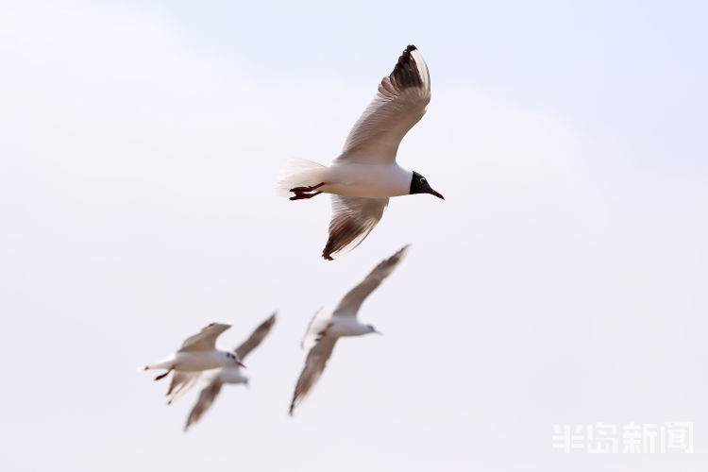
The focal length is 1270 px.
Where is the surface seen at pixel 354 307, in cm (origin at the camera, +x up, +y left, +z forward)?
(-105, -1, 1864)

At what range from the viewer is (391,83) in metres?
10.9

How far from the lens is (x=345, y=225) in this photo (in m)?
12.3

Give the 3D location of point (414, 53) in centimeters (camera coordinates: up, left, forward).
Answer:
(156, -52, 1084)

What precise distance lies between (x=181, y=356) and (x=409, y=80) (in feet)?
24.5

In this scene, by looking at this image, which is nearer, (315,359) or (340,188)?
(340,188)

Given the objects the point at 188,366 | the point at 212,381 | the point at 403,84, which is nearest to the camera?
the point at 403,84

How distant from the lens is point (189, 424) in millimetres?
20594

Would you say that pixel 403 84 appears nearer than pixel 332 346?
Yes

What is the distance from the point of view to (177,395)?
18.1 meters

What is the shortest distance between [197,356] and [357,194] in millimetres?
6416

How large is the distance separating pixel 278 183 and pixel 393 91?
4.73 feet

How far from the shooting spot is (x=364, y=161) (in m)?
11.6

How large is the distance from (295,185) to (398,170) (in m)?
0.97

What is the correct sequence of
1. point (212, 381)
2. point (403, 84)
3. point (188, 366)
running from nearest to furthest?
point (403, 84) → point (188, 366) → point (212, 381)

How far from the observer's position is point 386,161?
11.6 m

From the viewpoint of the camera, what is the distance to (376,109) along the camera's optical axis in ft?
36.5

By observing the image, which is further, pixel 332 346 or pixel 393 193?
pixel 332 346

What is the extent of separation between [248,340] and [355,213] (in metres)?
8.36

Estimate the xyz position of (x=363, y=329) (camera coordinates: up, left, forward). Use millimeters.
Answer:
(-1393, -147, 18781)

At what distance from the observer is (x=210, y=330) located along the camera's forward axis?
54.6ft

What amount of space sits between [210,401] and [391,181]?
1019 centimetres

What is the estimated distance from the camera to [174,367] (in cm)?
1698
